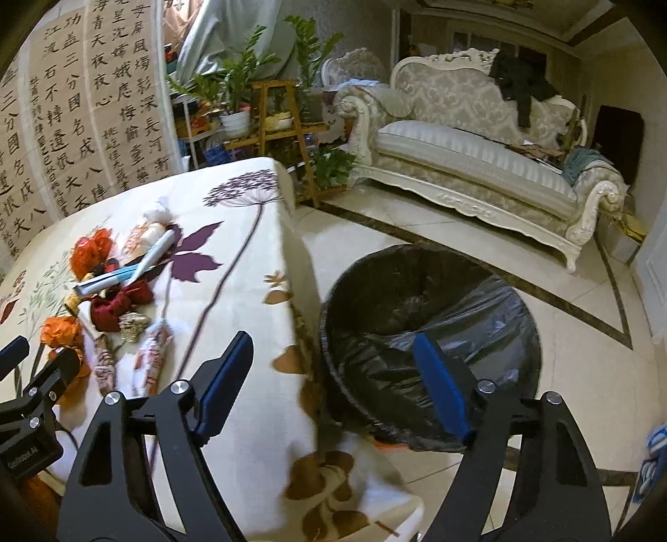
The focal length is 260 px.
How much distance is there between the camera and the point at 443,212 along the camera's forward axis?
58.26 inches

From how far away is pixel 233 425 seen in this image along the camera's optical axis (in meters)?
0.12

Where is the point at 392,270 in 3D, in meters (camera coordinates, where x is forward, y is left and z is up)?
(0.364, -0.084, -0.002)

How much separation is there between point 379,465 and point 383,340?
170 millimetres

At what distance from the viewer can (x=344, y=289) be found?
0.31m

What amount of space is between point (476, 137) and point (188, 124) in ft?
5.37

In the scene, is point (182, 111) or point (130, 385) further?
point (182, 111)

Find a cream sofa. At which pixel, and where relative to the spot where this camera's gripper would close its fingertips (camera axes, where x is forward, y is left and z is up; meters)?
[480, 159], offset (0.985, -0.770, 0.619)

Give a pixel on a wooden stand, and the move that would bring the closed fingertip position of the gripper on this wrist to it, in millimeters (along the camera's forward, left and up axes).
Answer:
[275,121], offset (970, 291, 766)

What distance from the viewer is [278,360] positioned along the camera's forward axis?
15.6cm

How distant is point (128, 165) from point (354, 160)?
1236 mm

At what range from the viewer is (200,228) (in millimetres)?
272

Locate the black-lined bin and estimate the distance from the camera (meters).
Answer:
[467, 325], 0.317 meters

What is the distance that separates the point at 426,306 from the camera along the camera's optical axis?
38.4 centimetres

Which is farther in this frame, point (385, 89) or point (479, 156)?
point (385, 89)

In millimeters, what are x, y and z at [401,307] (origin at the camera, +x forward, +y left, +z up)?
(394, -106, -60)

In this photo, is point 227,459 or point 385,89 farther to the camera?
point 385,89

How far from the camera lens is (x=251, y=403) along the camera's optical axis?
13.4 centimetres

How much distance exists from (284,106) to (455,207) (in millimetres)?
1107

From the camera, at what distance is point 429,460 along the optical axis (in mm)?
496
